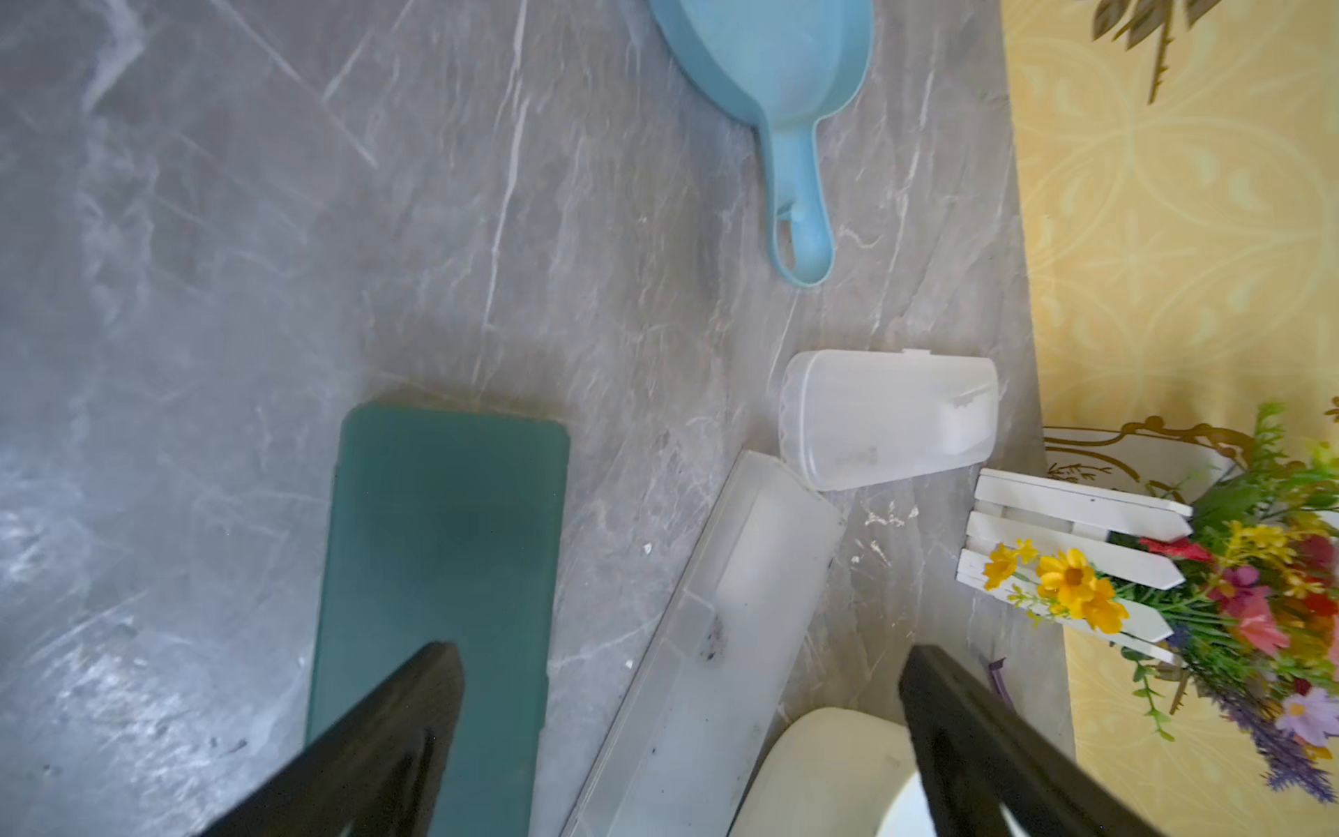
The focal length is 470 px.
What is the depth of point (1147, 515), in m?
0.298
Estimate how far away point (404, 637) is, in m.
0.144
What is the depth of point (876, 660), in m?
0.323
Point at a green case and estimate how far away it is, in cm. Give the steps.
Pixel: (448, 483)
Edges: (321, 611), (549, 635)
Size in pixels = √((549 − 321)² + (635 − 611)²) = 229 px
Real size ≈ 6.9 cm
Distance from the camera = focal length × real size / size in pixels = 470 × 6.9 / 229 = 14.2 cm
